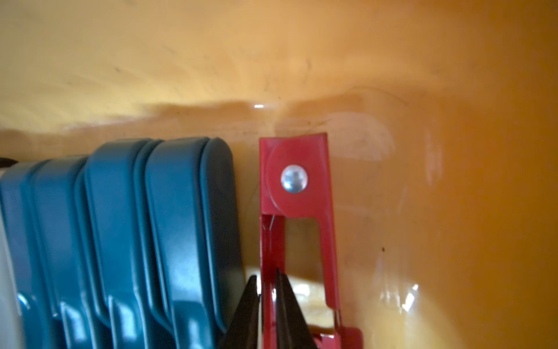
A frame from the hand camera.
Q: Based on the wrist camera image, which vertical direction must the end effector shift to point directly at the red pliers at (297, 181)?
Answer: Up.
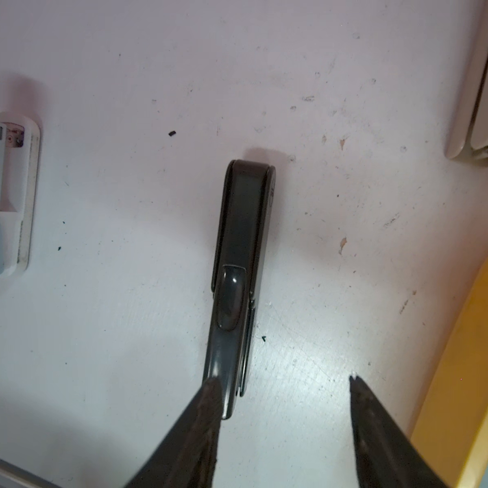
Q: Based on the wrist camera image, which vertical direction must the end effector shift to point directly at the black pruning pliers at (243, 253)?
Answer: Up.
